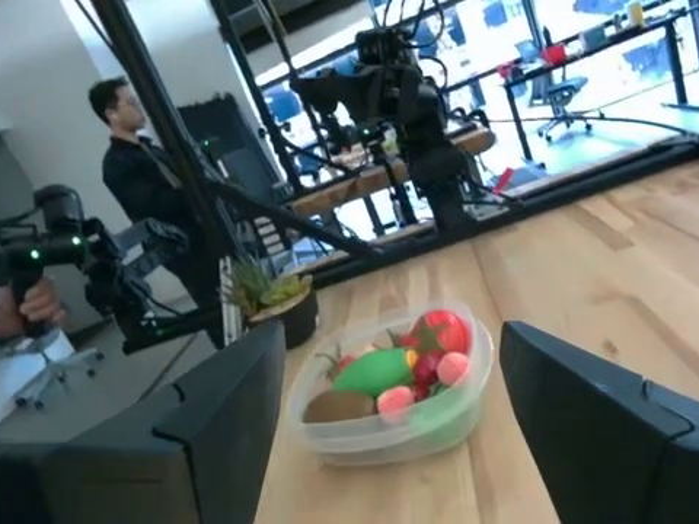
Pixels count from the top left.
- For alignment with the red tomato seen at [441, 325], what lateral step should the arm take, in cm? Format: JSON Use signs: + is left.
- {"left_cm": -5.9}
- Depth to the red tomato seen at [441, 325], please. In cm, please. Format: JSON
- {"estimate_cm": 41.1}
